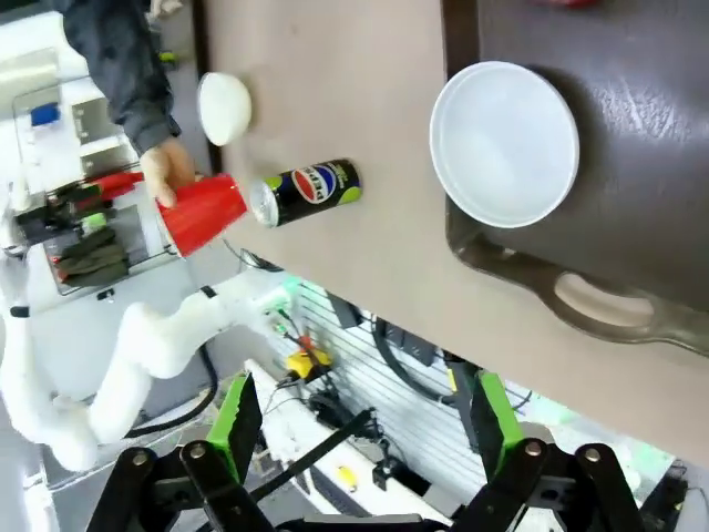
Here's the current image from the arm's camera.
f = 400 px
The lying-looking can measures 4.8 cm across.
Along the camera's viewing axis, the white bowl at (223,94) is 51.2 cm out.
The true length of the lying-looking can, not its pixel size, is 12.2 cm.
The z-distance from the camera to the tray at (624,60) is 20.1 cm.
